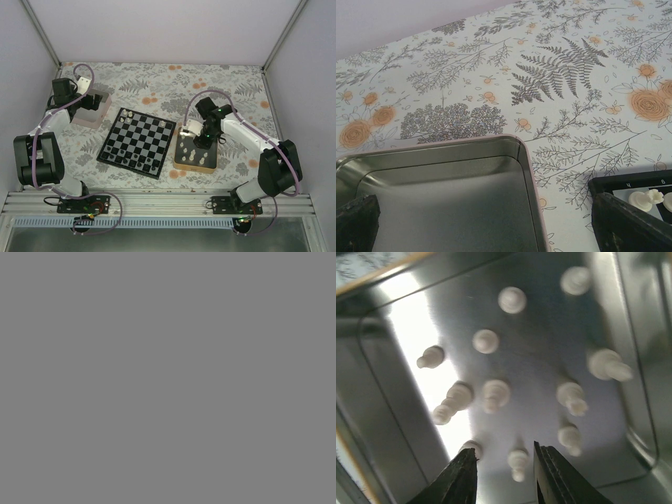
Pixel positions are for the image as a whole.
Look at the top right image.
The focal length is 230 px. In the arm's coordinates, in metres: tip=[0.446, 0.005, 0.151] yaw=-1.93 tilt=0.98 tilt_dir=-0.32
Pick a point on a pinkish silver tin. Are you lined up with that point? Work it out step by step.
Pinkish silver tin: at (429, 152)
Where the gripper would land, going straight down: (496, 238)
Offset right in the image ≈ -0.057 m
Offset up in the image ≈ 0.069 m
Image right, in the arm's axes = (cos(yaw), sin(yaw)) = (cos(-1.93), sin(-1.93)) = (-0.352, -0.936)
Image up, in the arm's axes = (-sin(yaw), cos(yaw)) = (0.936, -0.352)
Move = offset right × image right + offset up × image up = -0.057 × (-0.352, -0.936) + 0.069 × (0.936, -0.352) = (0.085, 0.029) m
New position = tip + move = (0.446, 0.005) + (0.085, 0.029) = (0.531, 0.034) m
Distance to move = √(0.085² + 0.029²) = 0.090 m
Lined up (within 0.02 m)? 0.090 ≥ 0.02, so no
